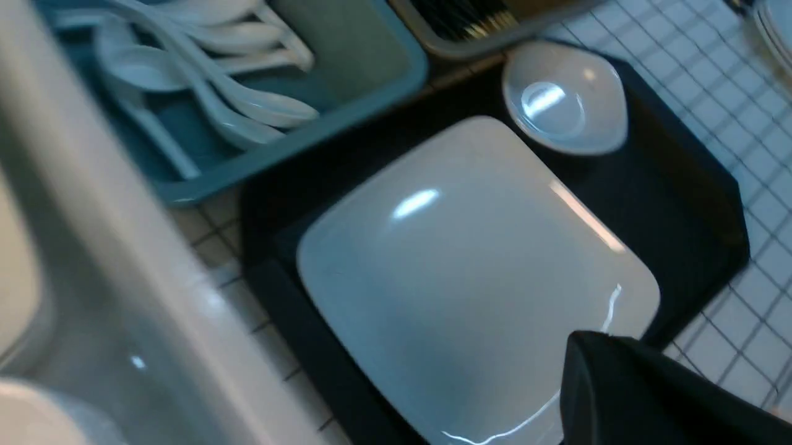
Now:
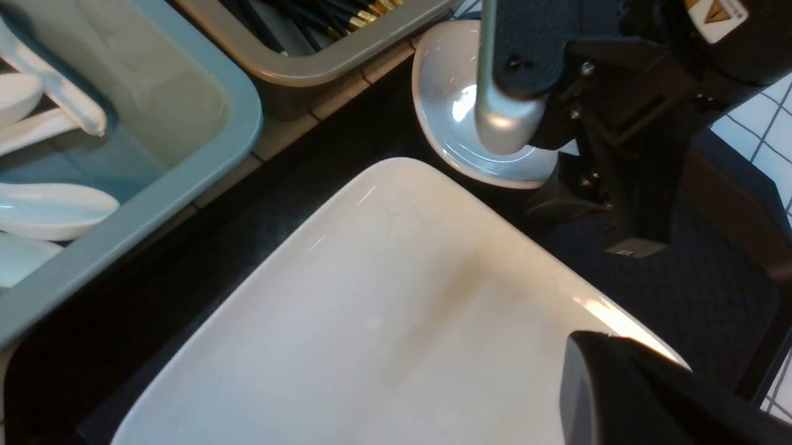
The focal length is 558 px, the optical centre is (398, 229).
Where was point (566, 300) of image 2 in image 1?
[581, 229]
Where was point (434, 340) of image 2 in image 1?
[493, 234]
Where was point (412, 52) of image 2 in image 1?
[503, 58]
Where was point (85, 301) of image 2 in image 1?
[294, 165]
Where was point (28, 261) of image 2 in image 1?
[266, 135]
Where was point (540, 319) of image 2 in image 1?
[562, 237]
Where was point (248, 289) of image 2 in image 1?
[387, 177]
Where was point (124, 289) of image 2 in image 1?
[314, 164]
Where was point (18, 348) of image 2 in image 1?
[255, 182]
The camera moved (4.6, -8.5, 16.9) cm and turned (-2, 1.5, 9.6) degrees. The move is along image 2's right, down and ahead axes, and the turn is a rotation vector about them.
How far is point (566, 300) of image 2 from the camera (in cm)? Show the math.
Match in image 1: (581, 229)
Lens distortion: small
Without the rotation = (581, 229) rotated by (2, -1.5, -9.6) degrees = (561, 181)
Disparity in y = 181 - 300 = -119 px
Pixels from centre = 181 - 229 = -48 px
Depth = (focal length * move down - pixels from centre * move ahead) / disparity = (558 * (-8.5) - (-48) * 16.9) / (-119) = (-4743 - (-811.2)) / (-119) = -3931.8 / (-119) = 33.0 cm
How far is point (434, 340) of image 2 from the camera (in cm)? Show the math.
Match in image 1: (493, 234)
Lens distortion: small
Without the rotation = (493, 234) rotated by (2, -1.5, -9.6) degrees = (476, 200)
Disparity in y = 200 - 340 = -140 px
Pixels from centre = 200 - 229 = -29 px
Depth = (focal length * move down - pixels from centre * move ahead) / disparity = (558 * (-8.5) - (-29) * 16.9) / (-140) = (-4743 - (-490.1)) / (-140) = -4252.9 / (-140) = 30.4 cm
